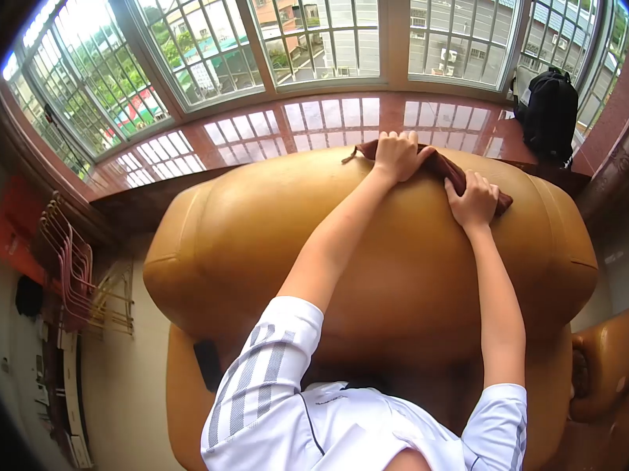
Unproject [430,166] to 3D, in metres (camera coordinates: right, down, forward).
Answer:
(0.205, -0.125, 0.387)

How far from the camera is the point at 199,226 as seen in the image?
49.3cm

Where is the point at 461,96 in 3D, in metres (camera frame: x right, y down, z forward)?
(0.830, -0.818, 1.042)

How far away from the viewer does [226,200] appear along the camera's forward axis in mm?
485

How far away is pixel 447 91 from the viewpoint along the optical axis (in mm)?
1033

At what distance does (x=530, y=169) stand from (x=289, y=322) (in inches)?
50.48

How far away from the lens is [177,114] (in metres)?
1.364

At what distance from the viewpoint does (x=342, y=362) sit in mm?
542

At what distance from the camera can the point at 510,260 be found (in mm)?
332

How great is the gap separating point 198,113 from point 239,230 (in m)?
1.412

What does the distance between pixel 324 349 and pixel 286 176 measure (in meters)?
0.398

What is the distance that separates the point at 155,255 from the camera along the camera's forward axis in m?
0.552

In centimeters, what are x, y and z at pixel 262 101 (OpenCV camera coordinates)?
(-32.8, -80.1, 127.9)

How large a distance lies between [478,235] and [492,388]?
8.79 inches

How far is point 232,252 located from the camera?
0.436 m

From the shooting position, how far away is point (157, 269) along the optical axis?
54.1 centimetres

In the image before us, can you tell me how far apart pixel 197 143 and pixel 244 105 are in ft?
1.905
